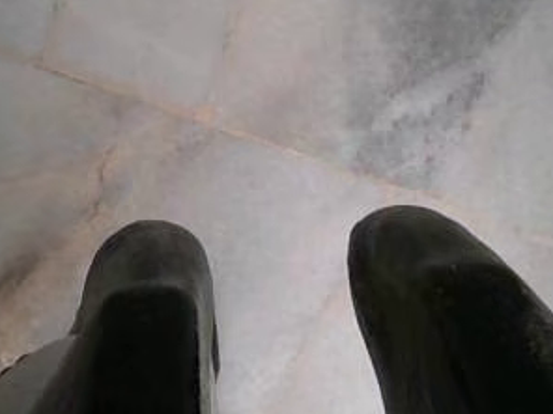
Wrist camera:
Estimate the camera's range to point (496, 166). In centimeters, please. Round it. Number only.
68
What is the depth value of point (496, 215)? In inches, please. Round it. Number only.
27
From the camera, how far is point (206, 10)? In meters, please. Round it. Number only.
0.66
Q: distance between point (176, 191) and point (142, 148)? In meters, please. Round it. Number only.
0.05
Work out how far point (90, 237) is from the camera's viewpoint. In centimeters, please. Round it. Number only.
64
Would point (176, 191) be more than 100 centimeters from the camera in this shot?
no
